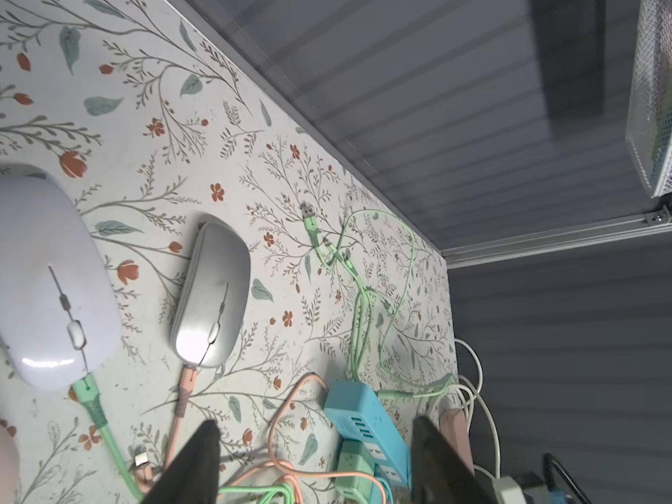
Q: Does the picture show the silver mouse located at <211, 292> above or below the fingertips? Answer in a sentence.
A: The silver mouse located at <211, 292> appears above the fingertips in the picture.
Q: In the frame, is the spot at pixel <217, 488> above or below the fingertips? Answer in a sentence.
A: The spot at pixel <217, 488> appears below the fingertips in the frame.
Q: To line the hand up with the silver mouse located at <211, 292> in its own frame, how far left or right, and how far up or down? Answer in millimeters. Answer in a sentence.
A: To center the silver mouse located at <211, 292> on the tool axis, the gripper moves 78 millimeters to the left and 69 millimeters down.
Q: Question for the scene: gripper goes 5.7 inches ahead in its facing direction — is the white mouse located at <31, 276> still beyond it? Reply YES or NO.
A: NO
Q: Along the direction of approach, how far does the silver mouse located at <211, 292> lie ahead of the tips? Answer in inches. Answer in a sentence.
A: Along the gripper's pointing direction, the silver mouse located at <211, 292> lies ahead of the fingertips by 6.3 inches.
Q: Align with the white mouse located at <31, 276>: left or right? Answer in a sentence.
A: In the photo, the white mouse located at <31, 276> is found to the left of the gripper.
